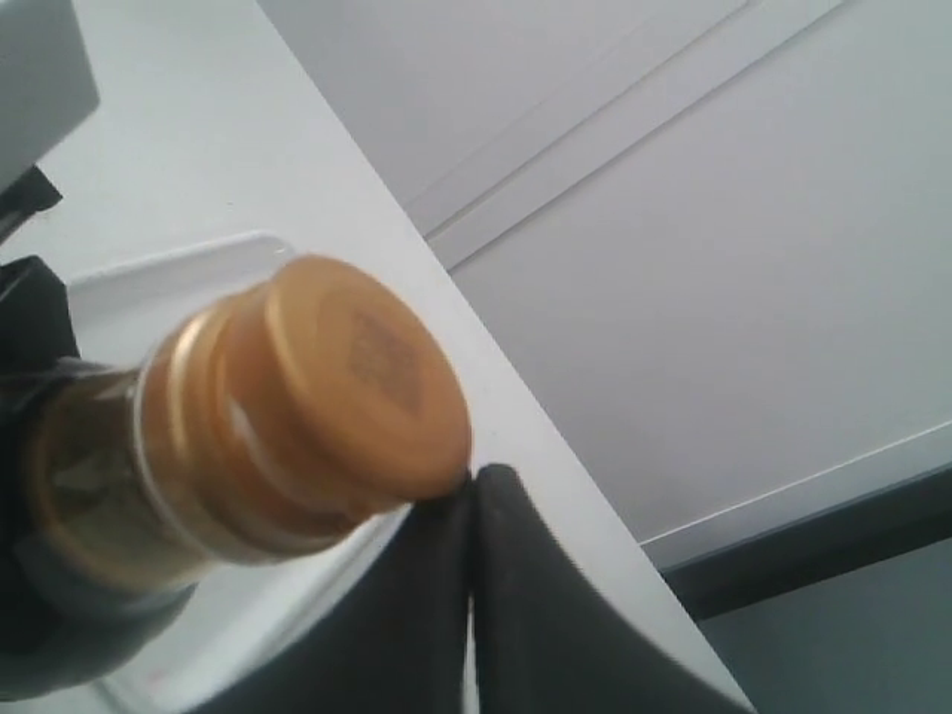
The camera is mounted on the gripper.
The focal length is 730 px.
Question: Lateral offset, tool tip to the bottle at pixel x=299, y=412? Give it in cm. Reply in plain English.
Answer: Measured left/right from the fingertips, the bottle at pixel x=299, y=412 sits 2.3 cm to the left.

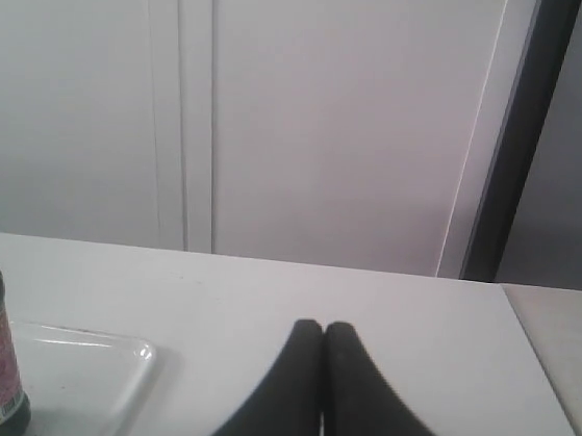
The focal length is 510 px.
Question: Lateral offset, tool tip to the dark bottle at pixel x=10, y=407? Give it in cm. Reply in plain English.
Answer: Measured left/right from the fingertips, the dark bottle at pixel x=10, y=407 sits 25.1 cm to the left.

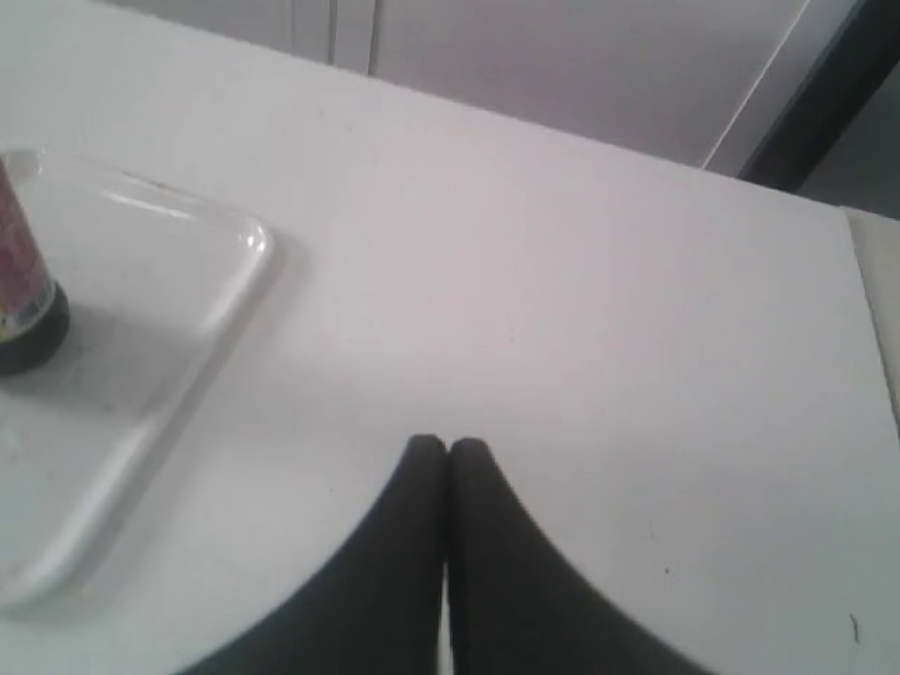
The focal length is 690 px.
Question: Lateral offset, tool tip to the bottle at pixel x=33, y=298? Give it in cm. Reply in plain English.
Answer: Measured left/right from the fingertips, the bottle at pixel x=33, y=298 sits 20.2 cm to the left.

